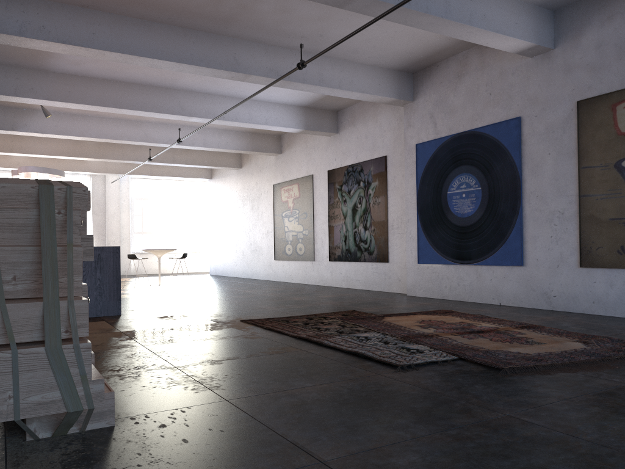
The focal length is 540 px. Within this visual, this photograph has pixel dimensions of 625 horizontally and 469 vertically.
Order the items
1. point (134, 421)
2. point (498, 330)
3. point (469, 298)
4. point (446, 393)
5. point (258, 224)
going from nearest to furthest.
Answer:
point (134, 421), point (446, 393), point (498, 330), point (469, 298), point (258, 224)

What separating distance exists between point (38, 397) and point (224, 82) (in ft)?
27.7

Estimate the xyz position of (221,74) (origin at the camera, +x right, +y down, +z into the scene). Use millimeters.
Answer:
(-1682, -2530, 7947)

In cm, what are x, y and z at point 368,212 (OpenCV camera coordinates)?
(68, -71, 1123)

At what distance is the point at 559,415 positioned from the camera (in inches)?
109

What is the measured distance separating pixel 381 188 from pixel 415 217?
57.9 inches

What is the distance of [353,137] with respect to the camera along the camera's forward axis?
1169 cm

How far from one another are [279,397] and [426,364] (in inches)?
51.2

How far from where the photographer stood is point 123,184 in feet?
67.5

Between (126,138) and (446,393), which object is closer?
(446,393)

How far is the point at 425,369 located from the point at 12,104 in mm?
10987

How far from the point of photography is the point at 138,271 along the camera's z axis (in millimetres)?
21007

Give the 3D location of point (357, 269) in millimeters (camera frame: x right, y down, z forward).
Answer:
(482, 486, 11589)

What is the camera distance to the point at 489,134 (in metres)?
8.12

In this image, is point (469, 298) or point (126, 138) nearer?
point (469, 298)

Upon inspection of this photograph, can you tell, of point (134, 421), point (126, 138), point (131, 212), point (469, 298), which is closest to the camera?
point (134, 421)

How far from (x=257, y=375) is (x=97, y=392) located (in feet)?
4.68

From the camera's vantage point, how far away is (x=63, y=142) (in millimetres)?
14481

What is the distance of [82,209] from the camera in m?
2.76

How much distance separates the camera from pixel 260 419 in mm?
2782

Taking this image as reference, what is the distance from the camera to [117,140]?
12.5 metres

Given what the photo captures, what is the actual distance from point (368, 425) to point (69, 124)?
38.2 ft

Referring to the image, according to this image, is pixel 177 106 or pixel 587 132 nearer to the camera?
pixel 587 132
